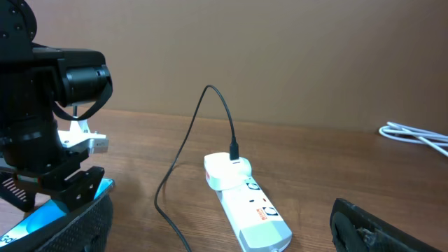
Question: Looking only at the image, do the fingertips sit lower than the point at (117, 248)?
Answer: No.

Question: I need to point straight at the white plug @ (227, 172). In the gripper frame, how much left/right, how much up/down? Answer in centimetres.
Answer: The sideways and vertical offset from the gripper's axis to the white plug @ (227, 172) is 0.8 cm to the right and 13.3 cm down.

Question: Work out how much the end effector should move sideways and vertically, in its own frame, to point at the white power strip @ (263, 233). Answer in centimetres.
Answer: Go 5.0 cm to the right and 16.5 cm down.

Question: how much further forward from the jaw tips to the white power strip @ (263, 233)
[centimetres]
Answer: 12.6 cm more.

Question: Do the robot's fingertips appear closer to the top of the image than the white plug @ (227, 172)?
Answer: No.

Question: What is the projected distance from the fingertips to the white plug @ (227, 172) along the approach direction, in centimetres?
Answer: 20.7 cm from the fingertips.

